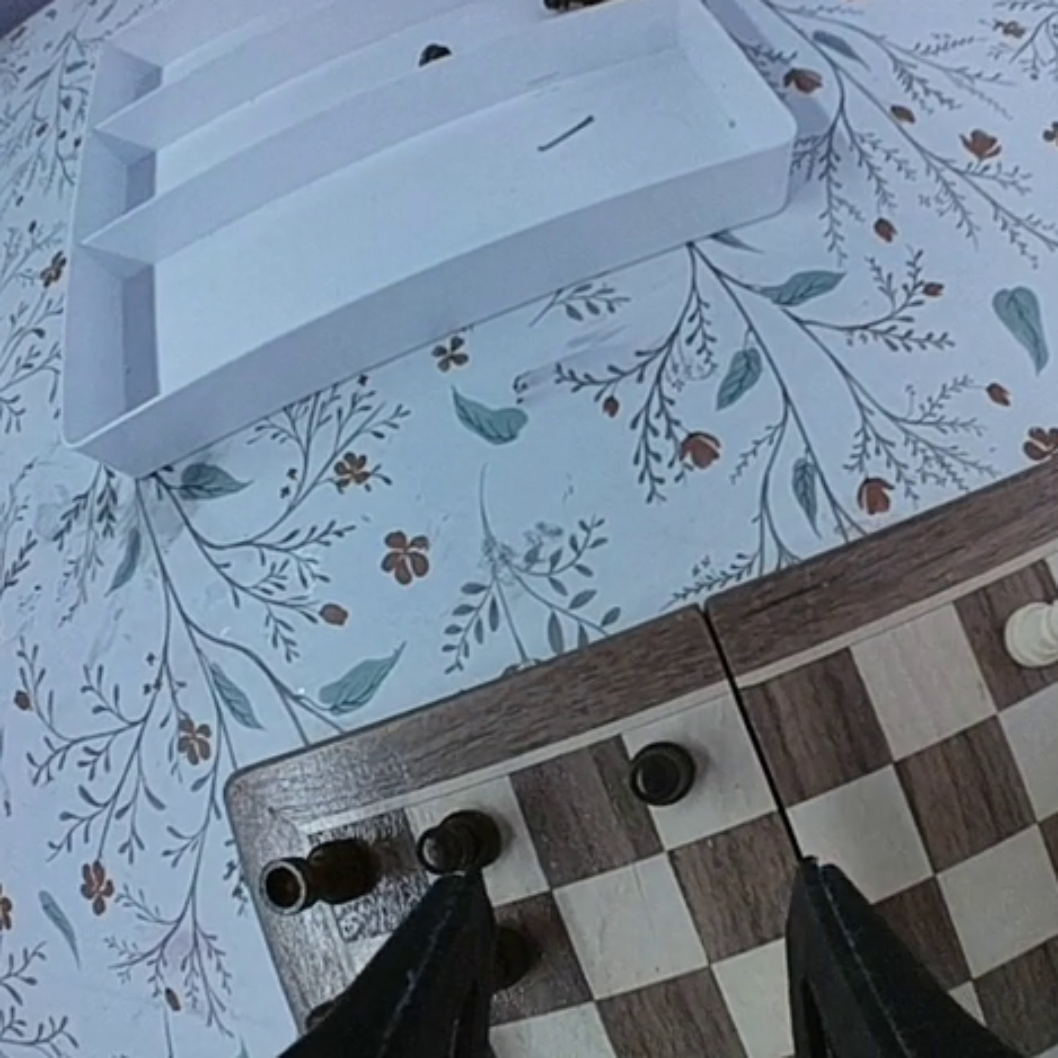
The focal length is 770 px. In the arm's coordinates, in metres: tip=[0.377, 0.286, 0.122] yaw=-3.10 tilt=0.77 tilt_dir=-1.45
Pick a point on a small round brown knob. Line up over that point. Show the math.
Small round brown knob: pixel (659, 774)
Where the gripper would land: (662, 842)
Gap right in the picture ≈ 0.001 m
Gap up in the picture ≈ 0.016 m
Picture right, in the arm's axes = (cos(yaw), sin(yaw)) = (cos(-3.10), sin(-3.10)) = (-0.999, -0.042)
Picture up, in the arm's axes = (-sin(yaw), cos(yaw)) = (0.042, -0.999)
Move = gap right × picture right + gap up × picture up = 0.001 × (-0.999, -0.042) + 0.016 × (0.042, -0.999) = (0.000, -0.016) m
New position = tip + move = (0.377, 0.286) + (0.000, -0.016) = (0.377, 0.270) m
Length of the move = √(0.000² + (-0.016)²) = 0.016 m
Lined up before moving (within 0.02 m)? 0.016 < 0.02, so yes
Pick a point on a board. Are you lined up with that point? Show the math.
Board: pixel (880, 743)
Where the gripper would land: (662, 842)
Gap right in the picture ≈ 0.054 m
Gap up in the picture ≈ 0.021 m
Picture right, in the arm's axes = (cos(yaw), sin(yaw)) = (cos(-3.10), sin(-3.10)) = (-0.999, -0.042)
Picture up, in the arm's axes = (-sin(yaw), cos(yaw)) = (0.042, -0.999)
Move = gap right × picture right + gap up × picture up = 0.054 × (-0.999, -0.042) + 0.021 × (0.042, -0.999) = (-0.053, -0.023) m
New position = tip + move = (0.377, 0.286) + (-0.053, -0.023) = (0.324, 0.263) m
Length of the move = √((-0.053)² + (-0.023)²) = 0.058 m
Lined up (within 0.02 m)? 0.058 ≥ 0.02, so no
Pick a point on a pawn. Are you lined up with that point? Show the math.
Pawn: pixel (1041, 630)
Where the gripper would land: (662, 842)
Gap right in the picture ≈ 0.092 m
Gap up in the picture ≈ 0.042 m
Picture right, in the arm's axes = (cos(yaw), sin(yaw)) = (cos(-3.10), sin(-3.10)) = (-0.999, -0.042)
Picture up, in the arm's axes = (-sin(yaw), cos(yaw)) = (0.042, -0.999)
Move = gap right × picture right + gap up × picture up = 0.092 × (-0.999, -0.042) + 0.042 × (0.042, -0.999) = (-0.090, -0.046) m
New position = tip + move = (0.377, 0.286) + (-0.090, -0.046) = (0.287, 0.240) m
Length of the move = √((-0.090)² + (-0.046)²) = 0.101 m
Lined up (within 0.02 m)? 0.101 ≥ 0.02, so no
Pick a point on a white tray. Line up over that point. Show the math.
White tray: pixel (310, 201)
Where the gripper would land: (662, 842)
Gap right in the picture ≈ -0.131 m
Gap up in the picture ≈ 0.226 m
Picture right, in the arm's axes = (cos(yaw), sin(yaw)) = (cos(-3.10), sin(-3.10)) = (-0.999, -0.042)
Picture up, in the arm's axes = (-sin(yaw), cos(yaw)) = (0.042, -0.999)
Move = gap right × picture right + gap up × picture up = -0.131 × (-0.999, -0.042) + 0.226 × (0.042, -0.999) = (0.140, -0.220) m
New position = tip + move = (0.377, 0.286) + (0.140, -0.220) = (0.517, 0.066) m
Length of the move = √(0.140² + (-0.220)²) = 0.261 m
Lined up before moving (within 0.02 m)? 0.261 ≥ 0.02, so no
